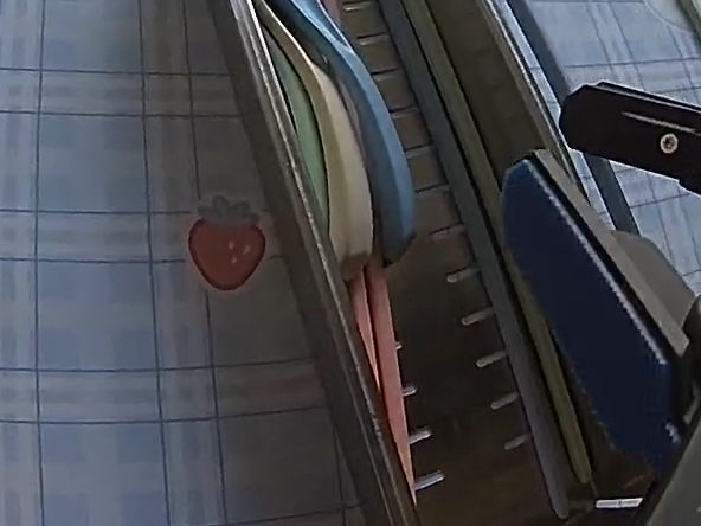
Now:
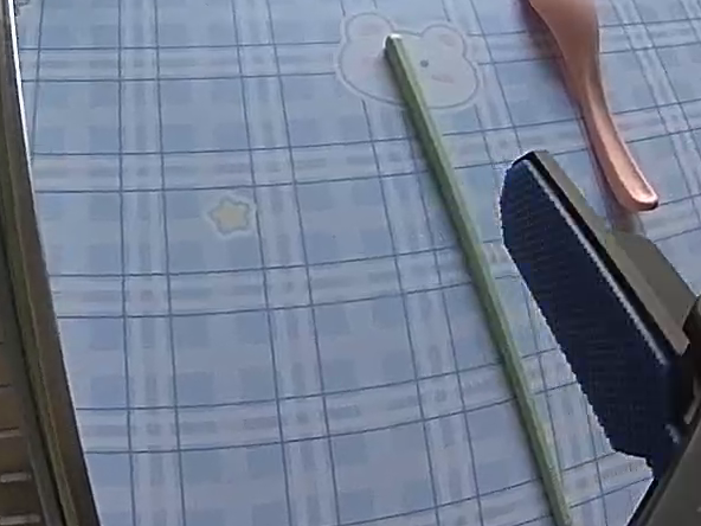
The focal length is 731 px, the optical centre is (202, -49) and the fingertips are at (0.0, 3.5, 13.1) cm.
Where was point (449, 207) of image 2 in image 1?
out of view
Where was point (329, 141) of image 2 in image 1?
[656, 58]
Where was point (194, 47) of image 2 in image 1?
out of view
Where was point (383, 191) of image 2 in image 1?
[698, 101]
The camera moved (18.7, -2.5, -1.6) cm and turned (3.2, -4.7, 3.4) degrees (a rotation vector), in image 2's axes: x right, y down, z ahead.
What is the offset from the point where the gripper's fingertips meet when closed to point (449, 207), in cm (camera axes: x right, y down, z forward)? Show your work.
Same point in image 1: out of view, so can't triangulate
Depth by eye: about 26.6 cm
Right of the camera: about 9.8 cm
Down from the camera: about 10.2 cm
Offset = (right, down, depth) - fingertips = (9.8, 10.2, 26.6) - (0.0, 3.5, 13.1) = (9.8, 6.7, 13.5) cm
Between the fingers? no
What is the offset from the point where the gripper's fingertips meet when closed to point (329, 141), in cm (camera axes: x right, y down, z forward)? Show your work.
Same point in image 1: (656, 58)
Lens distortion: too large to triangulate
Depth by eye: about 28.6 cm
Right of the camera: about 5.1 cm
Down from the camera: about 7.7 cm
Offset = (right, down, depth) - fingertips = (5.1, 7.7, 28.6) - (0.0, 3.5, 13.1) = (5.1, 4.2, 15.5) cm
Between the fingers? no
